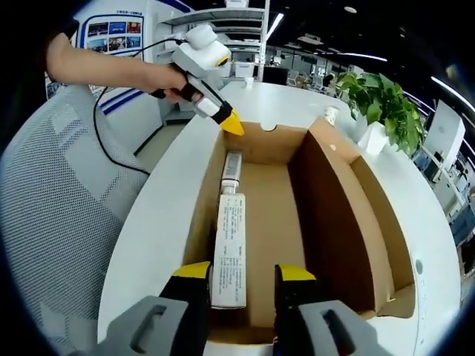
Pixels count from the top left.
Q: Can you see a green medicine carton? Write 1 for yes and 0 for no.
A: 0
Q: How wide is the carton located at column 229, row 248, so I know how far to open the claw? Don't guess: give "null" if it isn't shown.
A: Best guess: 26 mm.
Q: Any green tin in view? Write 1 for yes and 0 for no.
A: 0
